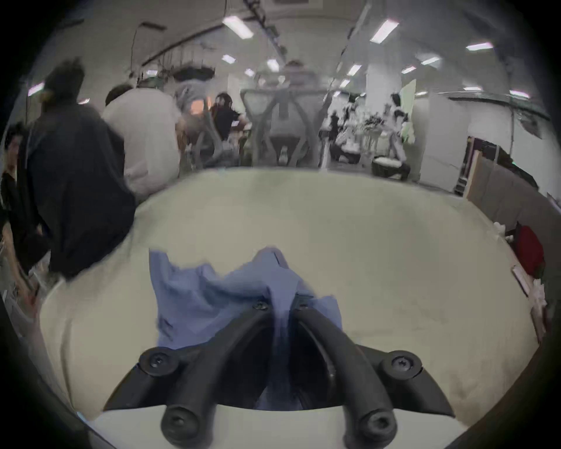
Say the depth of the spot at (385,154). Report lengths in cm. 268.1 centimetres
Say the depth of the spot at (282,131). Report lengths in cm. 88.3 centimetres
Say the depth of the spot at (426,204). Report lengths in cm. 56.0 centimetres
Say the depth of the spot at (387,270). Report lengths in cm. 29.0 centimetres
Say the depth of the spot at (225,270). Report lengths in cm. 30.8 centimetres
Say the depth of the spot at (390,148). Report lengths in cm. 247.7 centimetres
